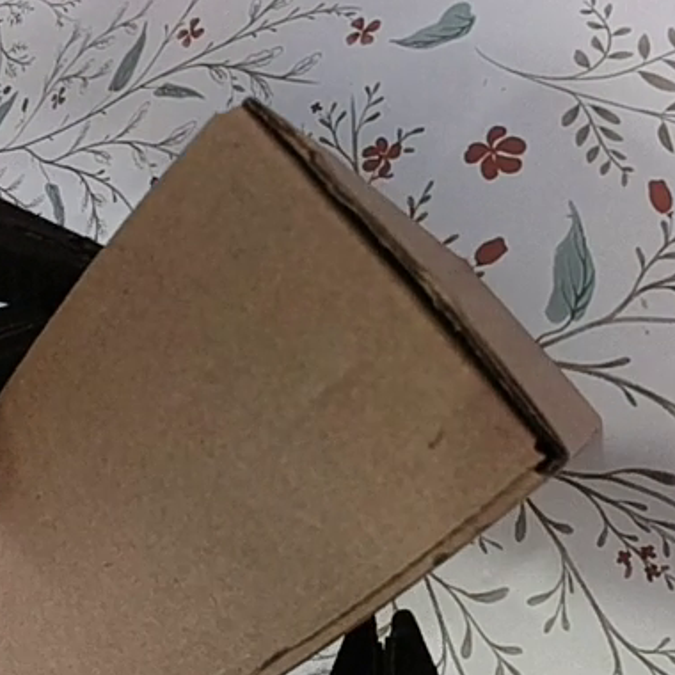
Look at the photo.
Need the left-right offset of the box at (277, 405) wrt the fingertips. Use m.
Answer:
0.012 metres to the left.
